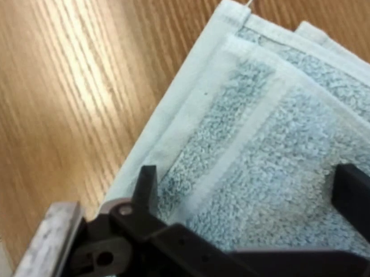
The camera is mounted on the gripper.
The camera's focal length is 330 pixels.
**Question:** camera to the towel near (287, 125) distance pls
**Answer:** Approx. 0.155 m.

**Question:** Figure out whether pixel (245, 110) or pixel (12, 30) is nearer the camera.
**Answer:** Pixel (245, 110).

**Question:** Please determine how far apart the towel near (287, 125) and pixel (358, 154) are.
**Answer:** Approx. 0.036 m.

**Question:** Is pixel (102, 153) less than 0.08 m out from the lens? (Y/N)
**Answer:** N.

**Question:** Between pixel (202, 118) and pixel (12, 30), how far is it?
**Answer:** Approx. 0.116 m.

**Question:** camera to pixel (202, 118) distance pls
**Answer:** Approx. 0.166 m.

